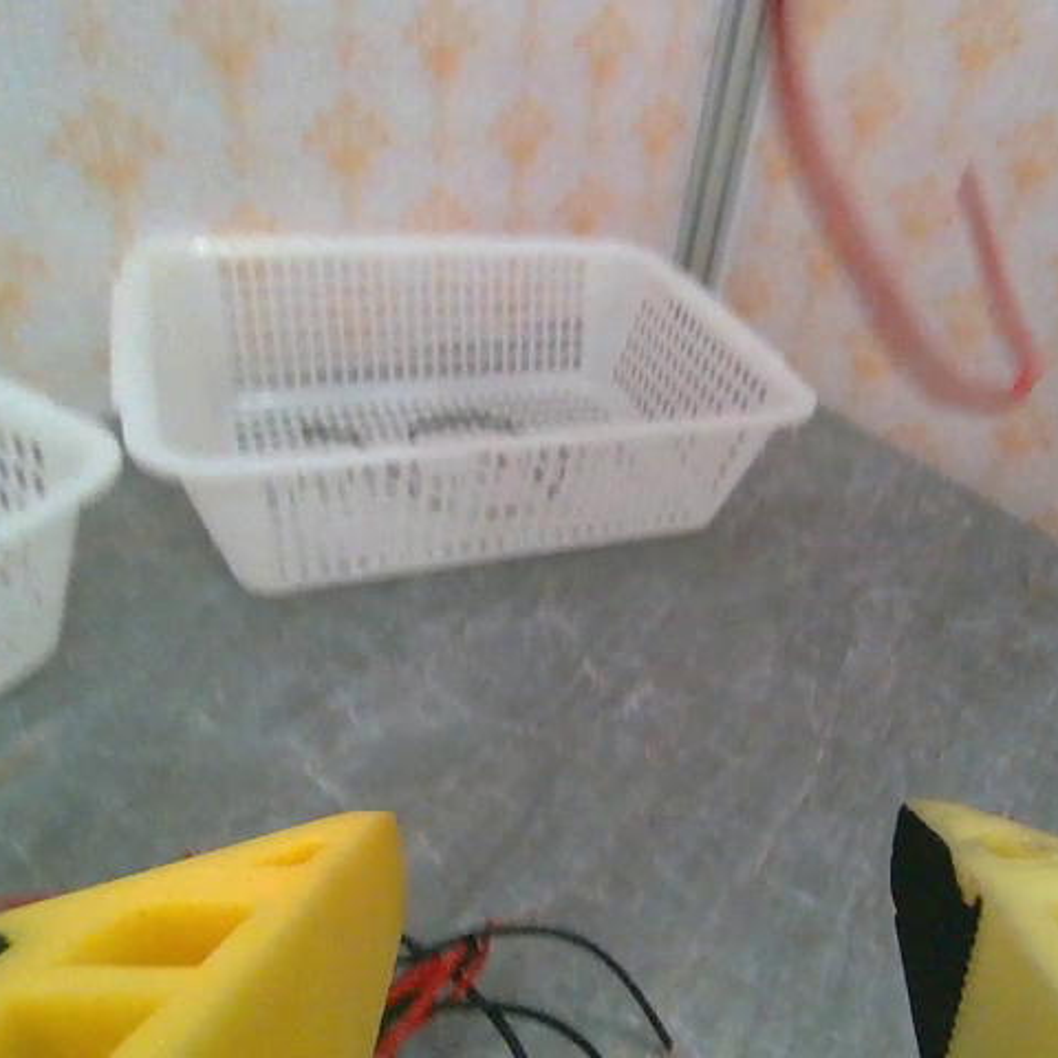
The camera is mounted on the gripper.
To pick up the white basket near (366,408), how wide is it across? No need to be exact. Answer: About 0.34m.
